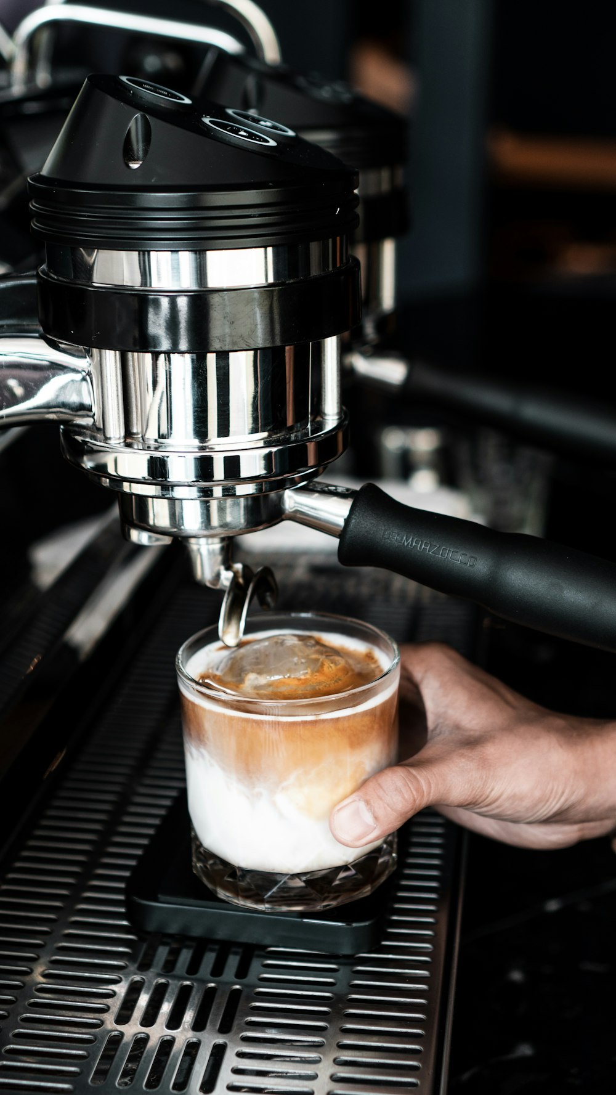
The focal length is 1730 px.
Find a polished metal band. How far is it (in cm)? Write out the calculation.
Pixel: (196, 265)
Endpoints: (47, 270), (345, 260)
Size in the image = √((345 − 47)² + (270 − 260)²) = 298 px
Physical size ≈ 10.2 cm
Distance from the camera = focal length × physical size ÷ size in the image = 1730 × 10.2 ÷ 298 = 59.2 cm
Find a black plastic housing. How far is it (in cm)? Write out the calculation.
Pixel: (183, 177)
Endpoints: (45, 164), (353, 197)
Size in the image = √((353 − 45)² + (197 − 164)²) = 310 px
Physical size ≈ 10.6 cm
Distance from the camera = focal length × physical size ÷ size in the image = 1730 × 10.6 ÷ 310 = 59.2 cm
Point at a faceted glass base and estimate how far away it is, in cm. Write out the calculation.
Pixel: (293, 885)
Endpoints: (201, 880), (390, 874)
Size in the image = √((390 − 201)² + (880 − 874)²) = 189 px
Physical size ≈ 7.3 cm
Distance from the camera = focal length × physical size ÷ size in the image = 1730 × 7.3 ÷ 189 = 66.8 cm
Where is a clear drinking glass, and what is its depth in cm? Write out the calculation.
Pixel: (286, 773)
Endpoints: (273, 909), (303, 614)
Size in the image = √((303 − 273)² + (909 − 614)²) = 297 px
Physical size ≈ 11.3 cm
Distance from the camera = focal length × physical size ÷ size in the image = 1730 × 11.3 ÷ 297 = 65.8 cm
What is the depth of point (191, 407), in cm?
61.0
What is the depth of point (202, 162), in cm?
58.6
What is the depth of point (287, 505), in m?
0.653
